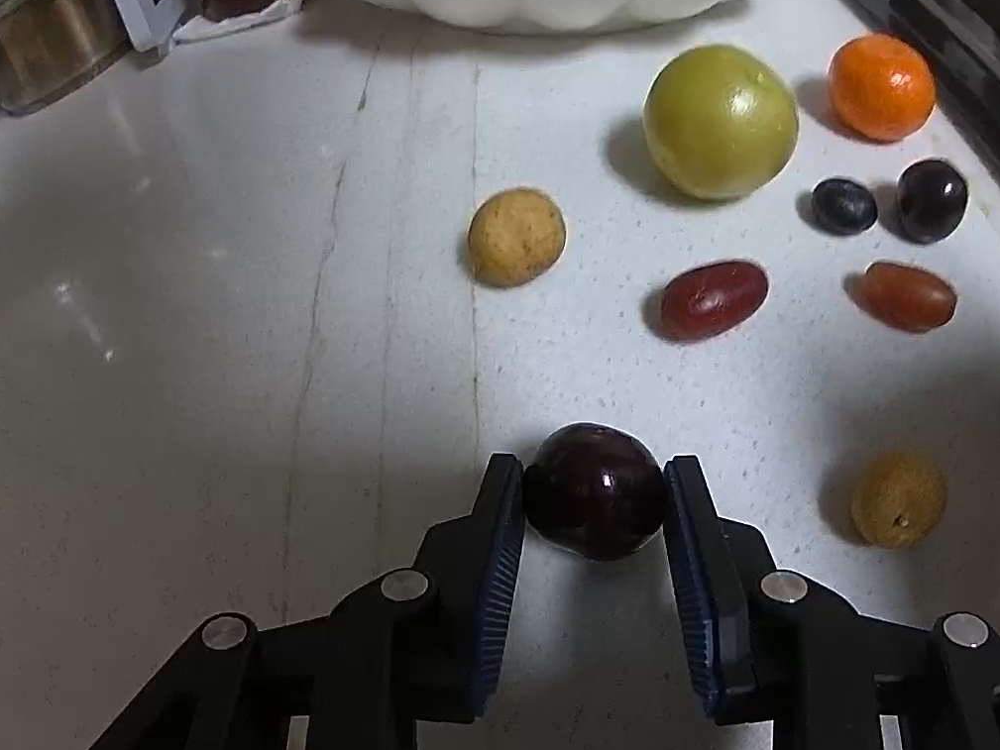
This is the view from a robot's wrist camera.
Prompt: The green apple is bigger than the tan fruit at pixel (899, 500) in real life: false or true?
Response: true

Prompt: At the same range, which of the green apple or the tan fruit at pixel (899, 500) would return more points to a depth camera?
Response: the green apple

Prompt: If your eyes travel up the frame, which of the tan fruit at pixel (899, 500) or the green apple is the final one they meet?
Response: the green apple

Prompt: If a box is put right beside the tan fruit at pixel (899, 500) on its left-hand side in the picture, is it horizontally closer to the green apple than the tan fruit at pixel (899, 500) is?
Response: yes

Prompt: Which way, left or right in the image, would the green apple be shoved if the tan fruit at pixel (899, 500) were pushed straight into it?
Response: left

